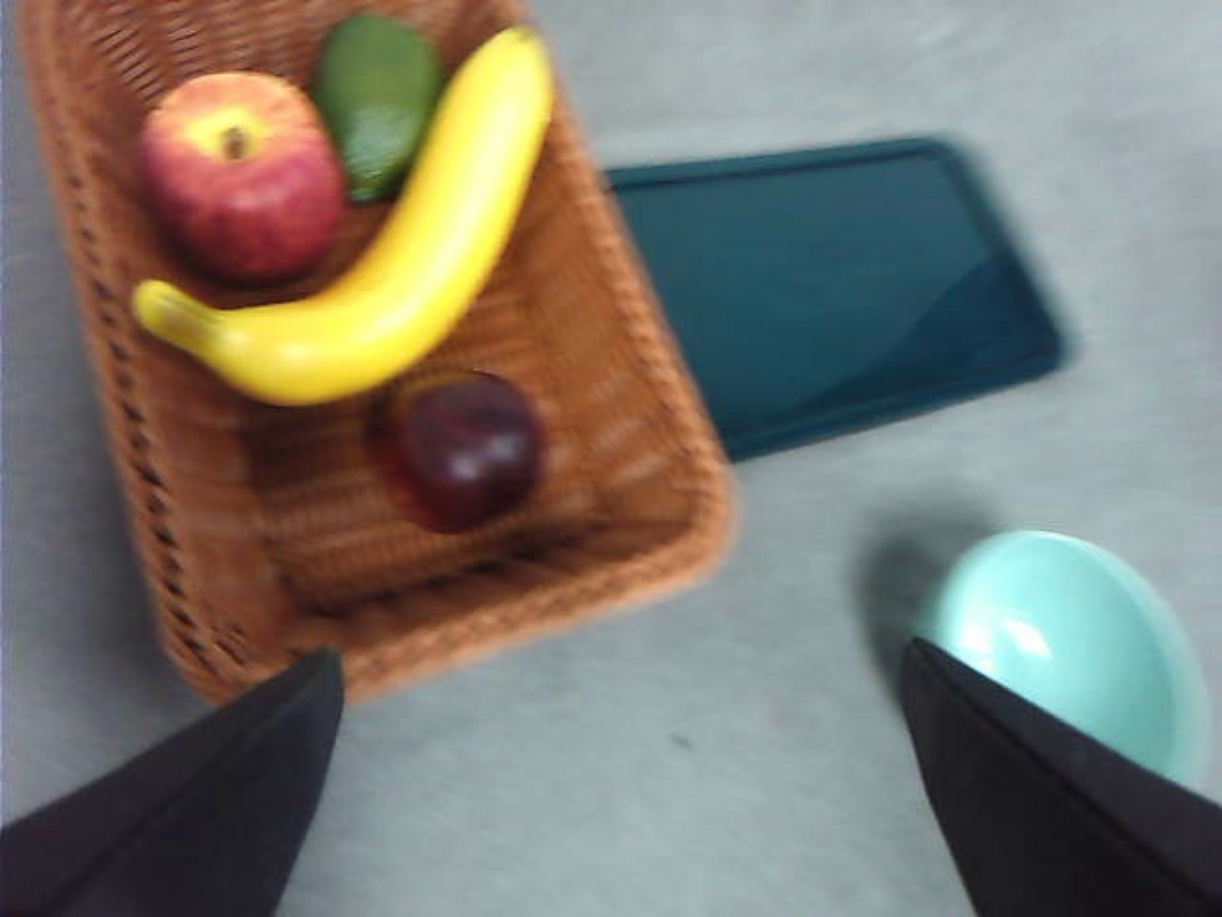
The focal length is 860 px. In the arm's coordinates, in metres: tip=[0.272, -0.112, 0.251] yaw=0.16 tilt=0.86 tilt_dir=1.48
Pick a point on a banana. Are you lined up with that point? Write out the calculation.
Banana: pixel (392, 251)
Spot straight below the gripper: (461, 810)
Offset right in the image ≈ -0.049 m
Offset up in the image ≈ 0.194 m
Image right, in the arm's axes = (cos(yaw), sin(yaw)) = (cos(0.16), sin(0.16)) = (0.987, 0.159)
Image up, in the arm's axes = (-sin(yaw), cos(yaw)) = (-0.159, 0.987)
Move = offset right * image right + offset up * image up = -0.049 * (0.987, 0.159) + 0.194 * (-0.159, 0.987) = (-0.079, 0.184) m
Goal = tip + move = (0.272, -0.112) + (-0.079, 0.184) = (0.193, 0.072) m
Distance to move = sqrt((-0.079)^2 + 0.184^2) = 0.200 m
Lined up (within 0.02 m)? 0.200 >= 0.02, so no
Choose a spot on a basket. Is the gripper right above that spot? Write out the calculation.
Basket: pixel (650, 518)
Spot straight below the gripper: (461, 810)
Offset right in the image ≈ 0.061 m
Offset up in the image ≈ 0.105 m
Image right, in the arm's axes = (cos(yaw), sin(yaw)) = (cos(0.16), sin(0.16)) = (0.987, 0.159)
Image up, in the arm's axes = (-sin(yaw), cos(yaw)) = (-0.159, 0.987)
Move = offset right * image right + offset up * image up = 0.061 * (0.987, 0.159) + 0.105 * (-0.159, 0.987) = (0.044, 0.113) m
Goal = tip + move = (0.272, -0.112) + (0.044, 0.113) = (0.316, 0.001) m
Distance to move = sqrt(0.044^2 + 0.113^2) = 0.121 m
Lined up (within 0.02 m)? 0.121 >= 0.02, so no
